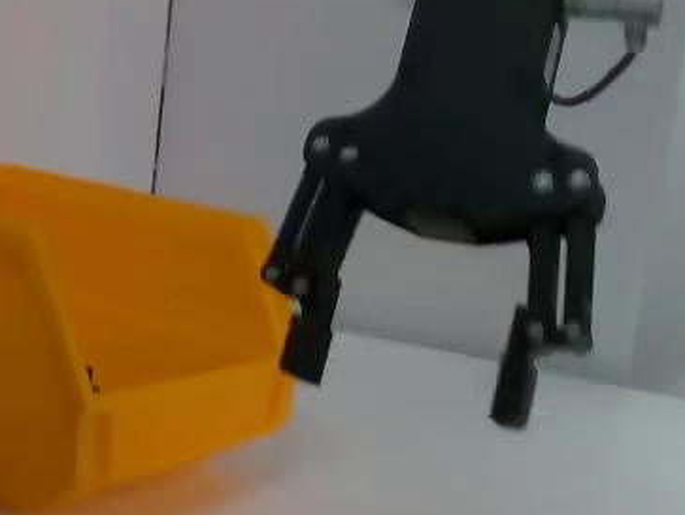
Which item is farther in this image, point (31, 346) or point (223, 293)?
point (223, 293)

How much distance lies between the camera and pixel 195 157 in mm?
925

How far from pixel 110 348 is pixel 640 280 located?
0.403 meters

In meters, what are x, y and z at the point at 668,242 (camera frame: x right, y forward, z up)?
(0.687, 2.417, 0.032)

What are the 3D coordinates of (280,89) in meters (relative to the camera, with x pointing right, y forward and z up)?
(-0.048, 0.895, 0.131)

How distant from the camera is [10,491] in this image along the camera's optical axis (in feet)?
1.512

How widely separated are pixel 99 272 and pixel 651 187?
0.413m

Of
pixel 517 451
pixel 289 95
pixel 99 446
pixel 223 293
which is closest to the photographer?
pixel 99 446

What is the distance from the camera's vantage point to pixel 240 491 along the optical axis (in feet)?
1.712

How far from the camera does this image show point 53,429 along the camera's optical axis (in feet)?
1.424

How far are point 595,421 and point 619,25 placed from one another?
0.283 metres

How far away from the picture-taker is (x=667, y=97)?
808 millimetres

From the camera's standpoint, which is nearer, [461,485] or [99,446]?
[99,446]

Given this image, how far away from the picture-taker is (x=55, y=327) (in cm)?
42.6

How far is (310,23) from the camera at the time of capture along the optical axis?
2.891ft

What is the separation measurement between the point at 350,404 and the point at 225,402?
20.1 cm

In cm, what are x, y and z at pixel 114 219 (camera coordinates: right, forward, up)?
(-11.5, 58.5, 1.9)

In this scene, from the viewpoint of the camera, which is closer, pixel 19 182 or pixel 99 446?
pixel 99 446

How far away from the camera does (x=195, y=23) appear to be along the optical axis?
0.911 meters

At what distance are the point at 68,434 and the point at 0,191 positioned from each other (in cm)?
23.5

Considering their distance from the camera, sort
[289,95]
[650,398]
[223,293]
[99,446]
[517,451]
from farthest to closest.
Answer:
[289,95], [650,398], [517,451], [223,293], [99,446]

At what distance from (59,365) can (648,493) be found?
1.042 ft

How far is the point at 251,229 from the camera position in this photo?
21.26 inches
